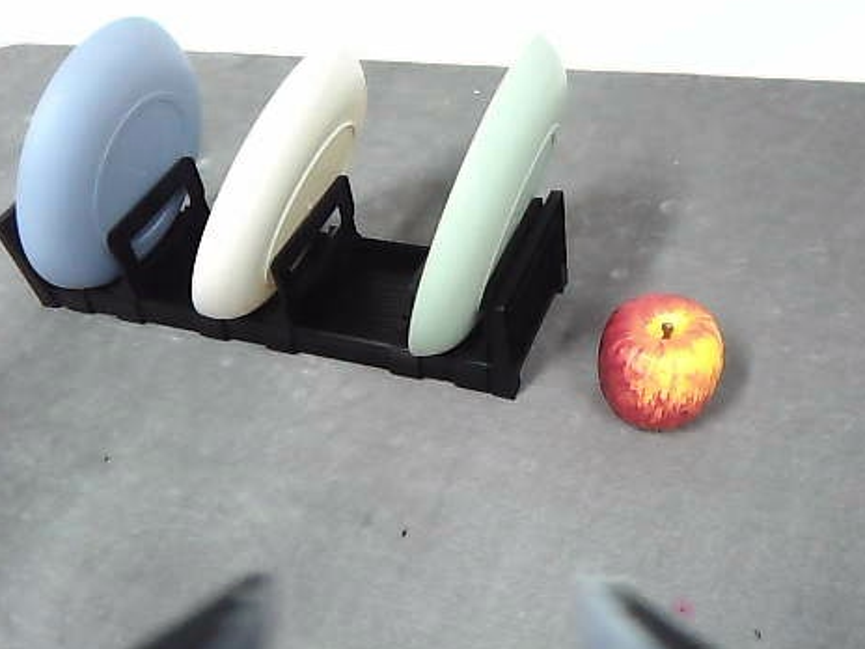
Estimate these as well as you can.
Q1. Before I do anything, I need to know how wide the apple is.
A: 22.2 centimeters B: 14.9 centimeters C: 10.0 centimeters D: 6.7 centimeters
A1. D

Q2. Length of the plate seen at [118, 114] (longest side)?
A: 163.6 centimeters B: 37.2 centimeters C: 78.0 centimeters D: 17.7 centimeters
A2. D

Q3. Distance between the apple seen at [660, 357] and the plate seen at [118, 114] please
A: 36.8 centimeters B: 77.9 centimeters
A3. A

